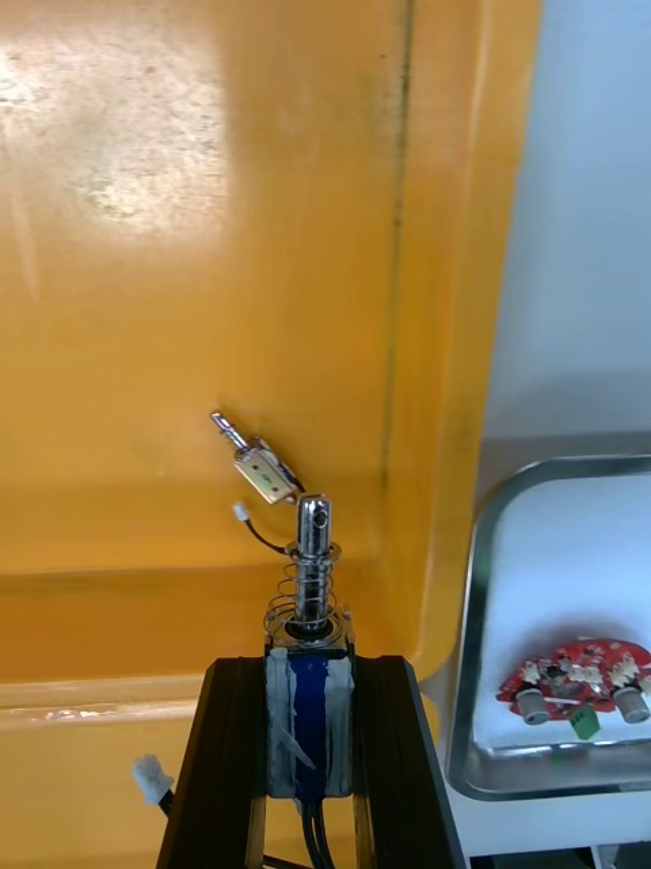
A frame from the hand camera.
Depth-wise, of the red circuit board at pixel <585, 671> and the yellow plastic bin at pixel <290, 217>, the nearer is the yellow plastic bin.
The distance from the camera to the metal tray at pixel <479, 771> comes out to 34.5 cm.
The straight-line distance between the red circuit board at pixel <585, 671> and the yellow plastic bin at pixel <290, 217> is 30.2 cm.
